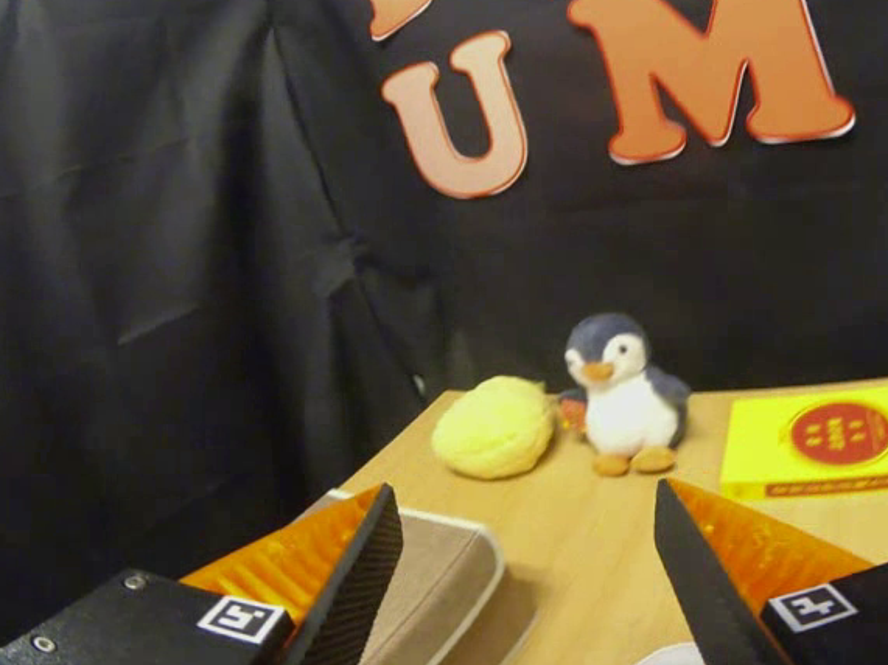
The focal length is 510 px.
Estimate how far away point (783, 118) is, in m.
0.612
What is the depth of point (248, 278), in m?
1.022
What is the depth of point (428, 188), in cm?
100.8
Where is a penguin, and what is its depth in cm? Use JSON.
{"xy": [624, 390], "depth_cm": 61.2}
